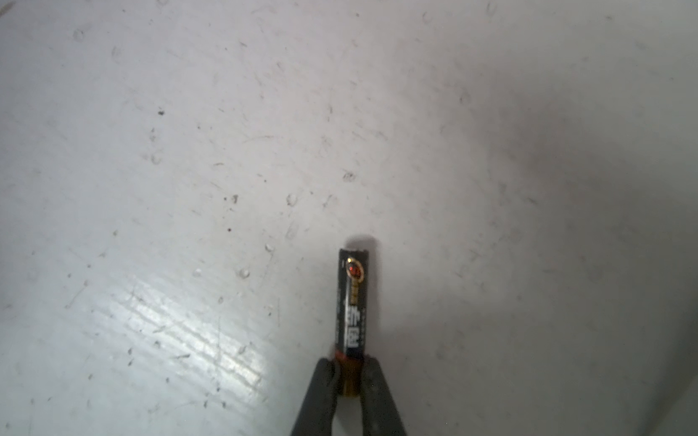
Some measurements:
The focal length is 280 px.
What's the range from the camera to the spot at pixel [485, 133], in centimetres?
9.8 cm
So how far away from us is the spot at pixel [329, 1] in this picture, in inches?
3.8 in
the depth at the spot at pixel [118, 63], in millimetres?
94 mm
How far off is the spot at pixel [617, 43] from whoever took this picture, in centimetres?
10.0 cm
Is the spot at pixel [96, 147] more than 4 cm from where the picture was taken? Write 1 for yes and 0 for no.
1
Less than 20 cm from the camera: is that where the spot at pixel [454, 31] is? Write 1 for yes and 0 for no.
1
